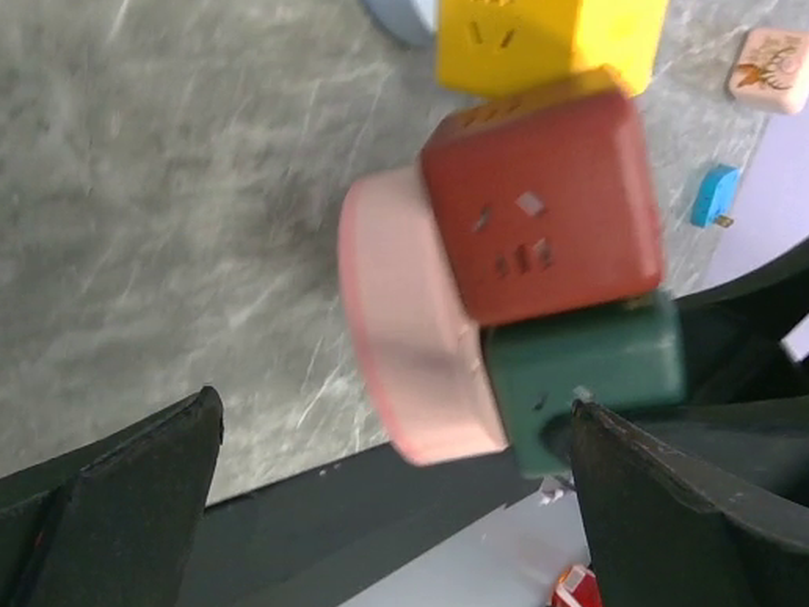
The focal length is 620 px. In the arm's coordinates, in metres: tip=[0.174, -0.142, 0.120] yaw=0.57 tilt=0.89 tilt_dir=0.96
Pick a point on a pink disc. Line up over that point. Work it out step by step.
Pink disc: at (397, 333)
Going straight down, the gripper lands at: (158, 265)
Gap right in the image ≈ 0.024 m
Gap up in the image ≈ 0.000 m
Image right, in the arm's axes = (cos(yaw), sin(yaw)) = (cos(0.57), sin(0.57)) = (0.842, 0.540)
Image up, in the arm's axes = (-sin(yaw), cos(yaw)) = (-0.540, 0.842)
Move = gap right * image right + gap up * image up = 0.024 * (0.842, 0.540) + 0.000 * (-0.540, 0.842) = (0.020, 0.013) m
New position = tip + move = (0.174, -0.142) + (0.020, 0.013) = (0.194, -0.129) m
Length of the move = sqrt(0.020^2 + 0.013^2) = 0.024 m
Lined up before moving (within 0.02 m)? 0.024 >= 0.02, so no
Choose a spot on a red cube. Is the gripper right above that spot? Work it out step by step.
Red cube: at (546, 206)
Going straight down, the gripper lands at: (158, 265)
Gap right in the image ≈ 0.053 m
Gap up in the image ≈ 0.037 m
Image right, in the arm's axes = (cos(yaw), sin(yaw)) = (cos(0.57), sin(0.57)) = (0.842, 0.540)
Image up, in the arm's axes = (-sin(yaw), cos(yaw)) = (-0.540, 0.842)
Move = gap right * image right + gap up * image up = 0.053 * (0.842, 0.540) + 0.037 * (-0.540, 0.842) = (0.025, 0.060) m
New position = tip + move = (0.174, -0.142) + (0.025, 0.060) = (0.199, -0.082) m
Length of the move = sqrt(0.025^2 + 0.060^2) = 0.065 m
Lined up (within 0.02 m)? 0.065 >= 0.02, so no
